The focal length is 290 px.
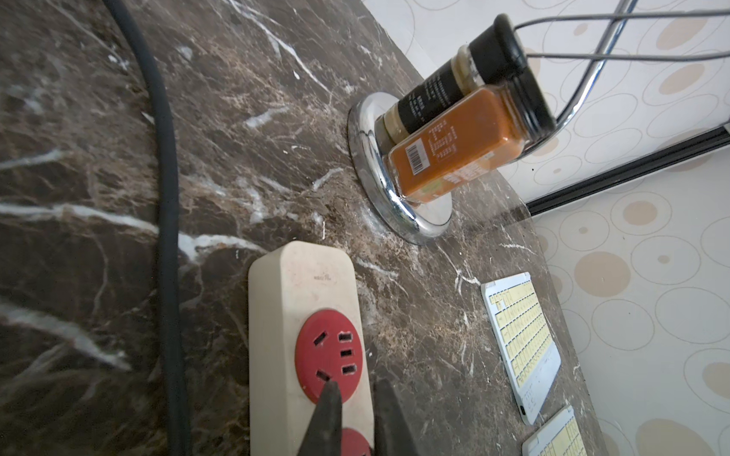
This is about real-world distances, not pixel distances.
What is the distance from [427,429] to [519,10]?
0.538 metres

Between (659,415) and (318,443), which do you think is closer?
(318,443)

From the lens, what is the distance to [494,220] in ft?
1.661

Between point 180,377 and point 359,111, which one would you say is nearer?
point 180,377

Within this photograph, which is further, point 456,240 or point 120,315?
point 456,240

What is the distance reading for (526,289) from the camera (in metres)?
0.488

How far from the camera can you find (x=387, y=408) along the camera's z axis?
78 millimetres

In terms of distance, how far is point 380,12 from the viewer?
43.0 centimetres

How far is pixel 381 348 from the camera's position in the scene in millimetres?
192

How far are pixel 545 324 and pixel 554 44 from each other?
443mm

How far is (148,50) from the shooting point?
0.435 feet

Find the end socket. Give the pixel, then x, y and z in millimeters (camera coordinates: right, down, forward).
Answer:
(331, 354), at (-14, 51, 122)

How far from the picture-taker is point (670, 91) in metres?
0.574

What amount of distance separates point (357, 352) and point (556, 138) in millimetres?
724

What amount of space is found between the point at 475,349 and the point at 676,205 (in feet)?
2.364

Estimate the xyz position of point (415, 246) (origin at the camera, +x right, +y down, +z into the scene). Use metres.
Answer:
(0.047, 0.017, 0.272)

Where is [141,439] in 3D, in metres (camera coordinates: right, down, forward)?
(-0.074, 0.066, 0.092)

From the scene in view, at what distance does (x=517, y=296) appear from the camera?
436 millimetres
